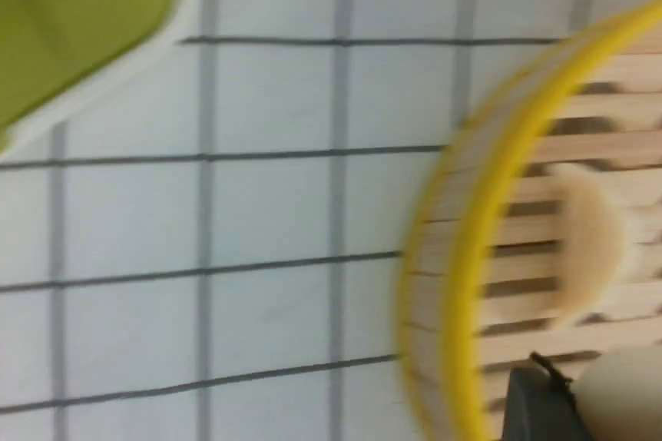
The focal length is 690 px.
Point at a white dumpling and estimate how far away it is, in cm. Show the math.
Location: (600, 248)
Endpoints: (594, 171), (595, 310)
Span in pixels = √((595 - 594)² + (310 - 171)²) = 139 px
Physical span ≈ 4.7 cm
Depth = focal length × physical span / span in pixels = 690 × 4.7 / 139 = 23.3 cm
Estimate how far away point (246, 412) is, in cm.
25.5
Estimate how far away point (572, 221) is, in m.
0.238
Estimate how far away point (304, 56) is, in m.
0.258
